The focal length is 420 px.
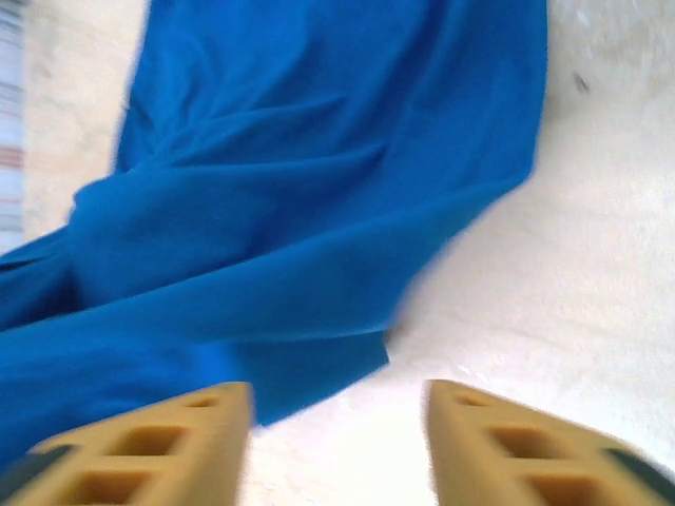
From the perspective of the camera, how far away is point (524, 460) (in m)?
0.061

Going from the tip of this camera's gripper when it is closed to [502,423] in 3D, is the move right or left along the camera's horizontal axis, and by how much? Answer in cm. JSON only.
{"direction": "right", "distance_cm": 2.8}

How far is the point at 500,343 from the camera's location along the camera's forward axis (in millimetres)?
243

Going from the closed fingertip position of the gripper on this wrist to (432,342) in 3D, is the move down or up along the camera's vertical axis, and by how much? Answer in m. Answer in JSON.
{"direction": "down", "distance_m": 0.025}

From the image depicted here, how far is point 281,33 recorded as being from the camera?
0.301m

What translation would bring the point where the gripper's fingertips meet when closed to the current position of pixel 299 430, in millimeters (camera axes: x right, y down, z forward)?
(-29, 108, 233)

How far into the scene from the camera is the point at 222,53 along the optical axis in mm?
342

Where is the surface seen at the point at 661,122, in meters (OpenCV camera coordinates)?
(0.160, -0.063, 0.202)

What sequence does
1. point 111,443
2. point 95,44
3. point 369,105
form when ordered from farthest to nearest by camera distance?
point 95,44 → point 369,105 → point 111,443

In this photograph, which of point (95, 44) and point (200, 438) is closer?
point (200, 438)

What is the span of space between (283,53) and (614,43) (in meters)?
0.203

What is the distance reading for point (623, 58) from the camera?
0.211m

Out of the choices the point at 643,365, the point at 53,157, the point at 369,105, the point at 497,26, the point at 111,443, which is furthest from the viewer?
the point at 53,157

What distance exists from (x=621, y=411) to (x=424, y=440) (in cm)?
11.3

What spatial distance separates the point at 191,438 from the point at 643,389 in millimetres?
228

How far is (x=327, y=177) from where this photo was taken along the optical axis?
0.824 feet

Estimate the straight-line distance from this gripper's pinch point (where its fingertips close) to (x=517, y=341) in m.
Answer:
0.179

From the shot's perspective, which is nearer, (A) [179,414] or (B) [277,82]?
(A) [179,414]

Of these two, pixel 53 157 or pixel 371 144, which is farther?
pixel 53 157

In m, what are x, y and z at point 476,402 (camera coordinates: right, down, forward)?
(0.028, 0.030, 0.081)

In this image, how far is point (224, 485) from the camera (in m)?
0.078

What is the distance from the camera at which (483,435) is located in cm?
6.8

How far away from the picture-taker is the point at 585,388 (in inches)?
8.61

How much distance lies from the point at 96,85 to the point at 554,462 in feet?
1.993

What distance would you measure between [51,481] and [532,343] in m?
0.233

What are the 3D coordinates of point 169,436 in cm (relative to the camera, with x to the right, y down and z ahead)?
(-2.9, 3.3, 7.2)
